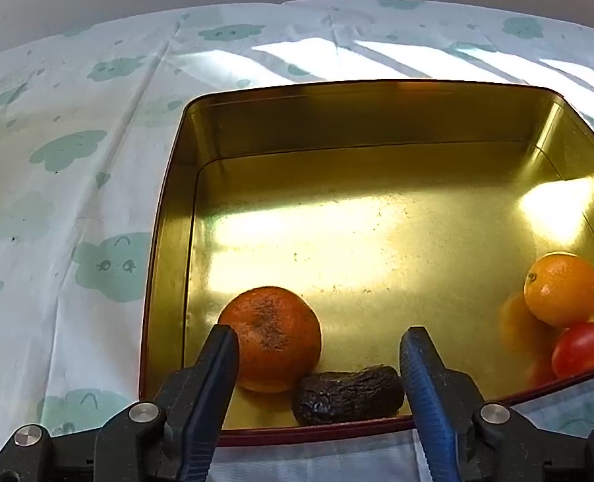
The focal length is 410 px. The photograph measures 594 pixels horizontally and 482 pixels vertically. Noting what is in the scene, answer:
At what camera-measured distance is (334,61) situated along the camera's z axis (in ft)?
1.070

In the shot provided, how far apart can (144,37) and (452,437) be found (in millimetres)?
459

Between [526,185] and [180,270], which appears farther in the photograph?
[526,185]

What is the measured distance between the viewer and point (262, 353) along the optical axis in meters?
0.141

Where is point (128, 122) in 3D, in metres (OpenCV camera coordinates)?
(-0.132, -0.091, 0.286)

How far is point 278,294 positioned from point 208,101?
0.120 metres

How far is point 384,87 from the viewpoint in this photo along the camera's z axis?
0.714ft

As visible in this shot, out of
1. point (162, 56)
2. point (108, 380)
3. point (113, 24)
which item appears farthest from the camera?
point (113, 24)

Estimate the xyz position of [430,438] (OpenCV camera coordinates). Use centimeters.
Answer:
(3.1, 4.7, 8.3)

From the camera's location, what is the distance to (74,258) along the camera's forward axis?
0.680ft

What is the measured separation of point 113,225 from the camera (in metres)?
0.222

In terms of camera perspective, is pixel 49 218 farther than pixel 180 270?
Yes

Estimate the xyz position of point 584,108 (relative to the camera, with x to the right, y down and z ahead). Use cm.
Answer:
(26.1, -12.0, 28.8)

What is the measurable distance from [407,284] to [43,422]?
0.188m

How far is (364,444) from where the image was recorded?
14.5cm

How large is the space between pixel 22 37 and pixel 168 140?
22.55 inches

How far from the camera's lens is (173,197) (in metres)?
0.178

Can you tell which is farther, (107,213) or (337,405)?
(107,213)

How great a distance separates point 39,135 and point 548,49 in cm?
52.8

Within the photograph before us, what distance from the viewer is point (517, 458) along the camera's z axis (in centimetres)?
6.1

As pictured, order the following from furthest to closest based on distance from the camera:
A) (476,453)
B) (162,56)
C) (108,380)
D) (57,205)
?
(162,56) → (57,205) → (108,380) → (476,453)

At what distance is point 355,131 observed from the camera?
0.240 metres

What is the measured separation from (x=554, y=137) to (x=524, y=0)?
1.524 feet
